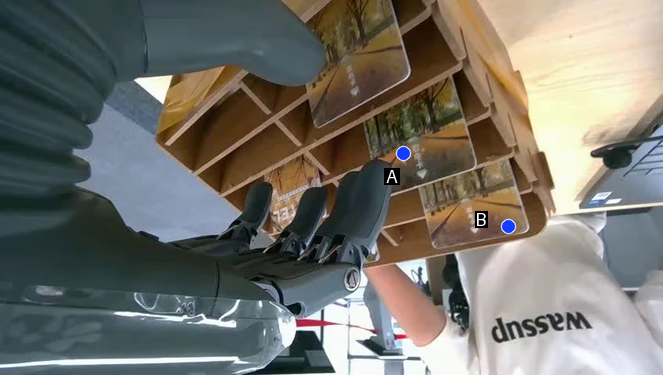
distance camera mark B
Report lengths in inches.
6.1 inches or so.

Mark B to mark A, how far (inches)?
~2.3 inches

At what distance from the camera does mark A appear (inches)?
6.0 inches, roughly.

